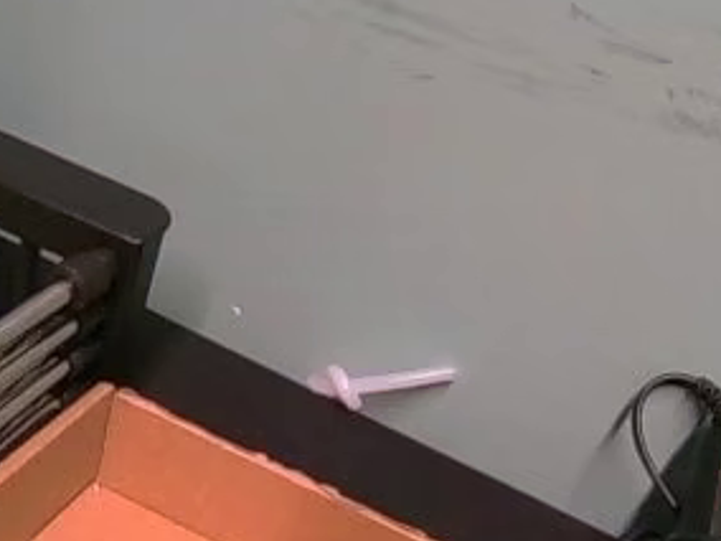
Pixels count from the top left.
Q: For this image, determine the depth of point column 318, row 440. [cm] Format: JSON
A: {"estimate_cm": 40.6}
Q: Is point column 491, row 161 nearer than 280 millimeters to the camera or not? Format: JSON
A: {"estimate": false}
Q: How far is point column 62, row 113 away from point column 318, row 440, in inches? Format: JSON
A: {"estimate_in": 7.1}
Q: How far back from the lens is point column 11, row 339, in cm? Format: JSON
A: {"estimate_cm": 28.2}
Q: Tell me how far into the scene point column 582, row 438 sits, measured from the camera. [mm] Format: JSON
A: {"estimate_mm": 401}
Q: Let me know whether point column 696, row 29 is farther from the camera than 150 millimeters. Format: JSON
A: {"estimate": true}
